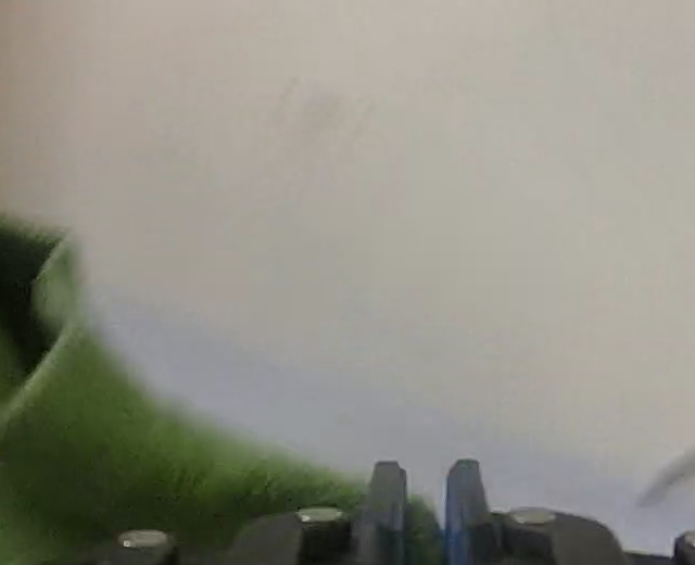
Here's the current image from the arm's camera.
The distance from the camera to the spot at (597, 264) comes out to 55.3 centimetres.
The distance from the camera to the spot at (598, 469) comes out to 57.1 centimetres.
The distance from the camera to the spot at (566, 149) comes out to 55.0 centimetres.
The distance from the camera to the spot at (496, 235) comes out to 58.2 centimetres.
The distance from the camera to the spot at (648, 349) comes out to 54.4 centimetres.
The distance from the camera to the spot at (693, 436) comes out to 53.7 centimetres.
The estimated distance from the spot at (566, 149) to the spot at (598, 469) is 23.6 centimetres.
